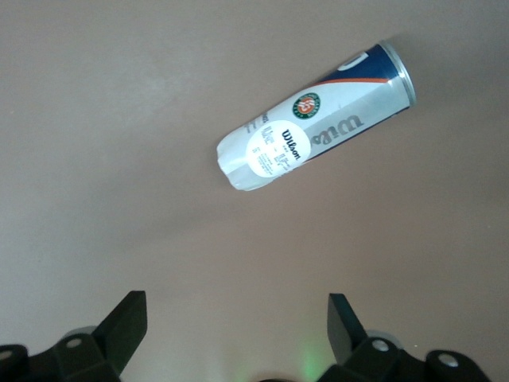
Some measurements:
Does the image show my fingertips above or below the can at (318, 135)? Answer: below
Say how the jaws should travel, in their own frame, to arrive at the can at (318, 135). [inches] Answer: 2.9 in right; 4.3 in up; 6.6 in forward
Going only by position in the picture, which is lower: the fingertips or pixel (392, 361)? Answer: pixel (392, 361)
